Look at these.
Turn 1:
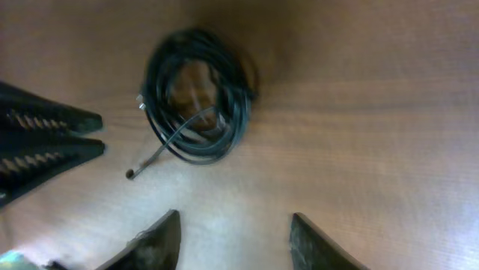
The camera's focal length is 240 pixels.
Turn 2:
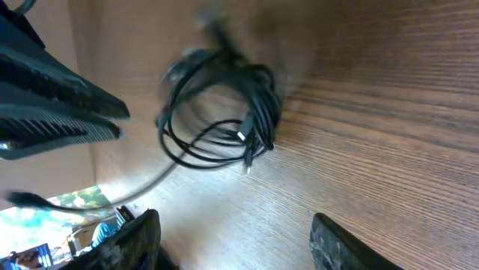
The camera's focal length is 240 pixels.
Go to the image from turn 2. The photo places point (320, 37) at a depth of 171 mm.
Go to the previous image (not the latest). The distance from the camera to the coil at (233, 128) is 195 mm.
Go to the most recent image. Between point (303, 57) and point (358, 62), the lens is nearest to point (358, 62).
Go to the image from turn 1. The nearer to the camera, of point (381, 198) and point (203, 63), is point (381, 198).
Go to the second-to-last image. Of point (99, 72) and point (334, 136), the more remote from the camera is point (99, 72).
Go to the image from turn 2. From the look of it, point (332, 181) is 182 mm from the camera.
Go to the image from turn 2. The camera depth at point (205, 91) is 286 mm.
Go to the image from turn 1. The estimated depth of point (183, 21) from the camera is 206 mm.
